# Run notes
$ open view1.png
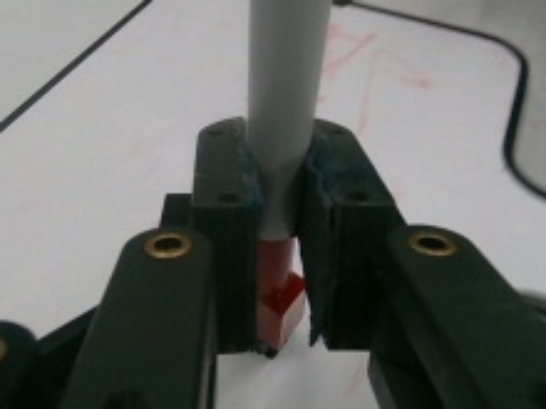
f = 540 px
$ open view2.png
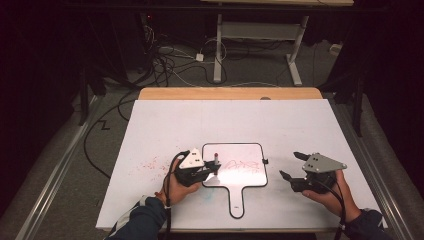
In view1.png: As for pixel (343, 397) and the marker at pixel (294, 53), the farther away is pixel (343, 397).
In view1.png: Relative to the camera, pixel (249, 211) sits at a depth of 80 millimetres.
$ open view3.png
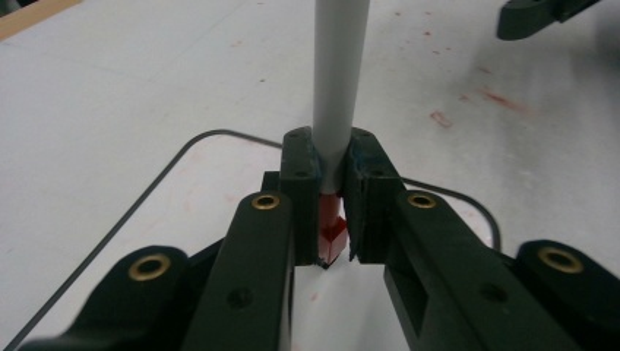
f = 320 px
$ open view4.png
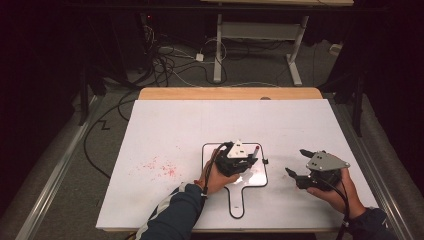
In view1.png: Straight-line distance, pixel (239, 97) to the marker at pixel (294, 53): 121 millimetres.
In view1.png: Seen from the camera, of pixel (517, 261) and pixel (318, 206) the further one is pixel (517, 261).
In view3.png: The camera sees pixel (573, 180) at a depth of 160 millimetres.
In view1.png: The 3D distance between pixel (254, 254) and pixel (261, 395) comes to 60 millimetres.
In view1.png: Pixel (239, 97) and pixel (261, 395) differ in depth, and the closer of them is pixel (261, 395).
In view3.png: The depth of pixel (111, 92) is 216 millimetres.
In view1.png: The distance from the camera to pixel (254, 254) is 81 millimetres.
